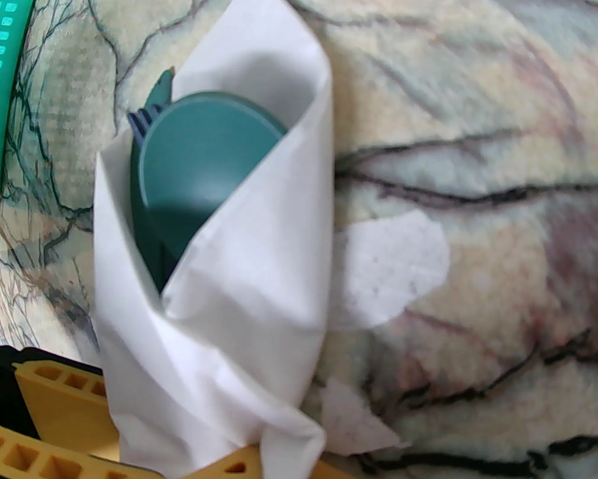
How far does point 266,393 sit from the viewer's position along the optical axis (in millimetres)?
75

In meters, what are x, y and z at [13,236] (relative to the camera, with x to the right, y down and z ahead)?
(-0.199, -0.002, 0.224)

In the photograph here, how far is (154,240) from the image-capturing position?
91 millimetres

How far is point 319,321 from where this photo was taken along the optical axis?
0.252 feet

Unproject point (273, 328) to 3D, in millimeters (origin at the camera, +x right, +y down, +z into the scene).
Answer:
(-5, 17, 76)

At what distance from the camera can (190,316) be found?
78mm

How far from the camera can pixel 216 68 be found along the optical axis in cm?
8.8

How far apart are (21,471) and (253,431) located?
0.194ft

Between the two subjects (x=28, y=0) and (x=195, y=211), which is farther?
(x=28, y=0)

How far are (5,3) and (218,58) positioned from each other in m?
0.22

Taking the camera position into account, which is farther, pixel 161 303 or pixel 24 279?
pixel 24 279

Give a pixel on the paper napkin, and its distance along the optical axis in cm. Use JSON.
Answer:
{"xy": [237, 285], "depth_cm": 7.5}

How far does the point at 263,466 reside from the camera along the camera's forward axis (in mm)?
74

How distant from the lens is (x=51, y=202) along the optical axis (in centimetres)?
16.7

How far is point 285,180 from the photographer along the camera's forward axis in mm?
68

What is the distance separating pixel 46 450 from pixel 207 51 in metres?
0.11

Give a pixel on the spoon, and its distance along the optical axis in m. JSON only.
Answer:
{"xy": [201, 159], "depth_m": 0.077}

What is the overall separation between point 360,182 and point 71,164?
13.4 cm

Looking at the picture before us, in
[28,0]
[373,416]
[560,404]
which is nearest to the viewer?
[560,404]
